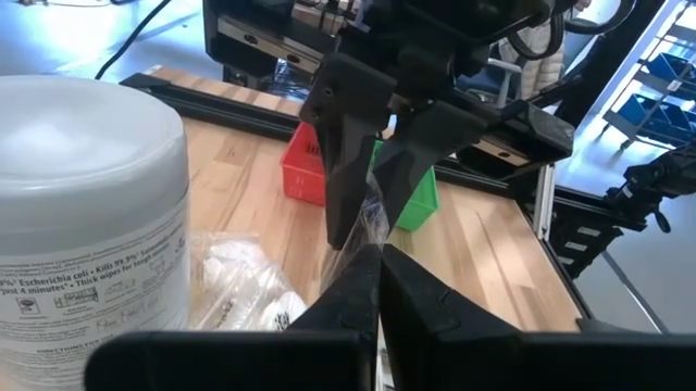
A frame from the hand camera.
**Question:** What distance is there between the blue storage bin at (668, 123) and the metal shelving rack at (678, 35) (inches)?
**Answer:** 33.1 inches.

